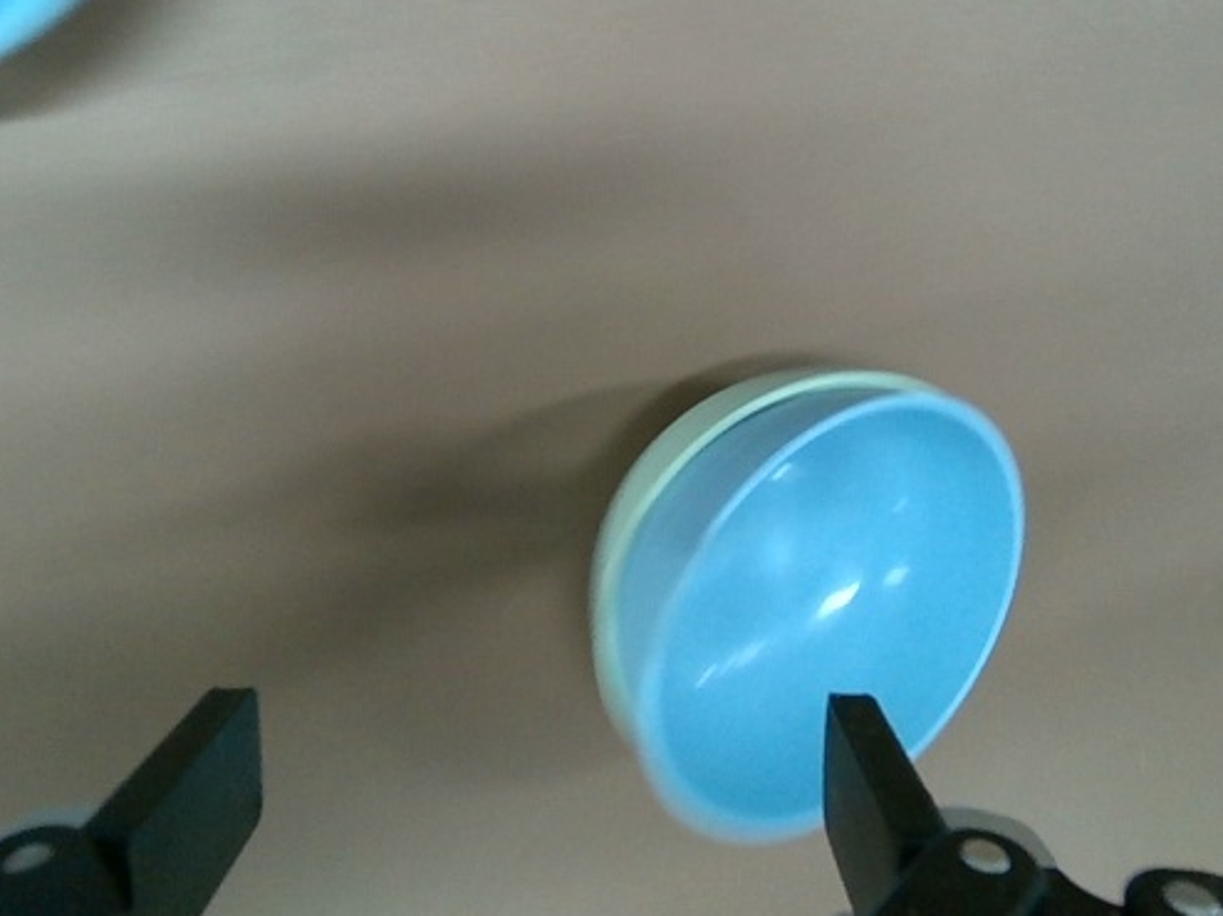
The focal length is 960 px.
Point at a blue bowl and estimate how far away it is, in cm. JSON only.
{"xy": [833, 550], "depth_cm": 32.1}
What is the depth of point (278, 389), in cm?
27.2
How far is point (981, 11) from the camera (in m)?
0.311
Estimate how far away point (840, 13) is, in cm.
29.6
